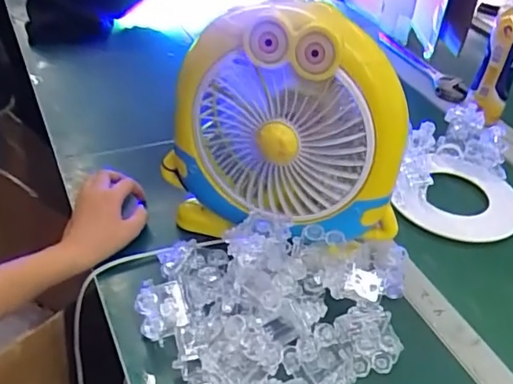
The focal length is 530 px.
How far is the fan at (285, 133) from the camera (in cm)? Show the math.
Endpoints: (174, 118), (408, 118)
True size ≈ 25.1 cm
Apparent size = 408 − 174 = 234 px
Depth = focal length × true size ÷ apparent size = 530 × 25.1 ÷ 234 = 56.9 cm
